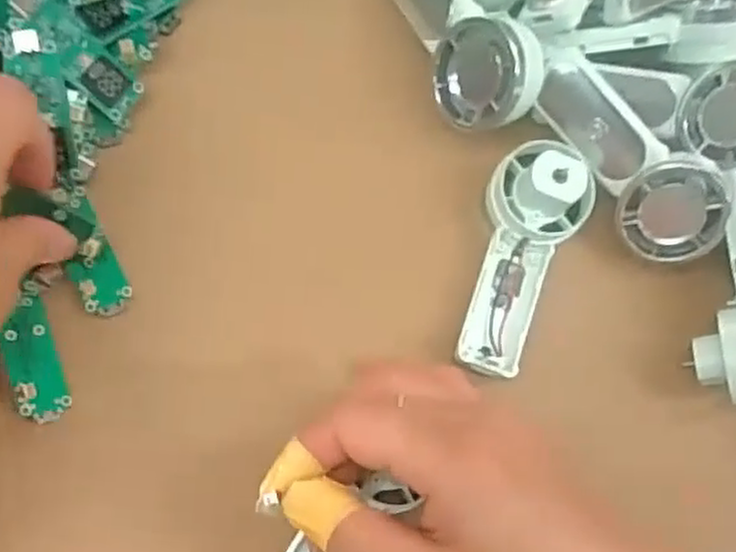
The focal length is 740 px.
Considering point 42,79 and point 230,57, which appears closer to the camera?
point 42,79

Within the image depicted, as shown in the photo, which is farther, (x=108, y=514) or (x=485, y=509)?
(x=108, y=514)

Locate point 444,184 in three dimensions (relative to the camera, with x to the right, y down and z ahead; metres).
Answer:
(0.030, -0.034, 0.314)

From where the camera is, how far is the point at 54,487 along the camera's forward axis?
0.852 feet

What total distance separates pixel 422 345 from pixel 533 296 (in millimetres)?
49

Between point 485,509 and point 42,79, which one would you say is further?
point 42,79

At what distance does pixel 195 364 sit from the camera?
28.4cm

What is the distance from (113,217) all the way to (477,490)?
177mm

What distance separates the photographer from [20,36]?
27.1 centimetres

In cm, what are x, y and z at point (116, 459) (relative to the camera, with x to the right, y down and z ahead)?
(-9.7, 7.2, 27.0)

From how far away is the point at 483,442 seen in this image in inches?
7.87

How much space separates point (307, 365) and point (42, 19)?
158mm

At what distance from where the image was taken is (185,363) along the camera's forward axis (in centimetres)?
28.3

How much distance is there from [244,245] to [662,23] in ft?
0.61

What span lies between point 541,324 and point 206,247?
0.14m

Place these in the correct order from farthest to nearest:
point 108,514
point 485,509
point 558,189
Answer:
1. point 558,189
2. point 108,514
3. point 485,509

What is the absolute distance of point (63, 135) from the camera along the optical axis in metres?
0.28

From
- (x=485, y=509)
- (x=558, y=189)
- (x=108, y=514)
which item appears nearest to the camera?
(x=485, y=509)

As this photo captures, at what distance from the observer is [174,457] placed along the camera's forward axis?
0.906ft

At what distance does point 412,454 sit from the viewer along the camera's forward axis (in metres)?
0.20

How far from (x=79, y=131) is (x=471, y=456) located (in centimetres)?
19.2

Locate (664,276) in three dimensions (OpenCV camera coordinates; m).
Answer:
(0.121, 0.003, 0.319)

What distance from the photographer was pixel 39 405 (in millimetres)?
256
